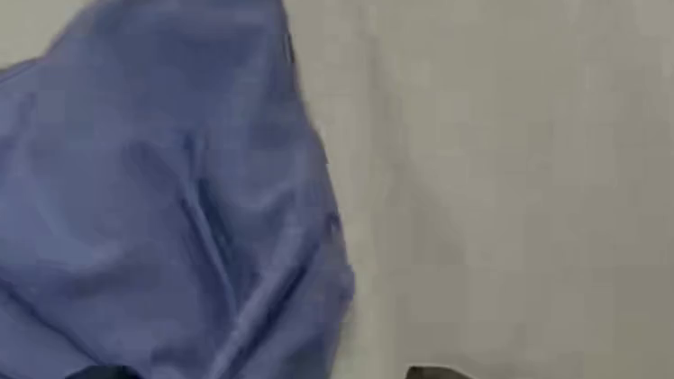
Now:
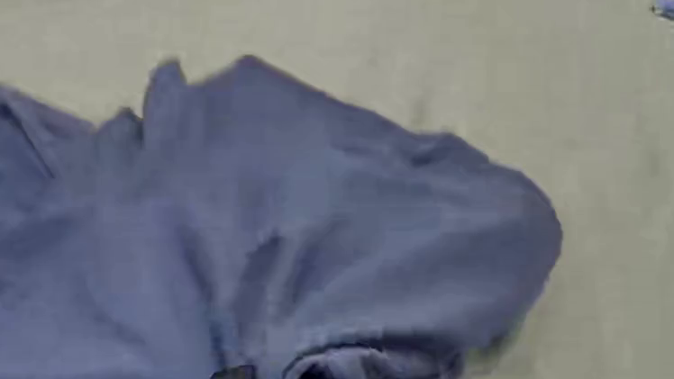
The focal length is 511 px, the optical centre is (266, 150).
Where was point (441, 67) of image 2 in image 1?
out of view
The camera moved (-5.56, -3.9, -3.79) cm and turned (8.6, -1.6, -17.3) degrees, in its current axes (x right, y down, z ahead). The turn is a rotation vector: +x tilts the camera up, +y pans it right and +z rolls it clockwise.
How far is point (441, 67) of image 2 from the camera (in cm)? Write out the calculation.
Same point in image 1: out of view, so can't triangulate
Depth ≈ 37.0 cm
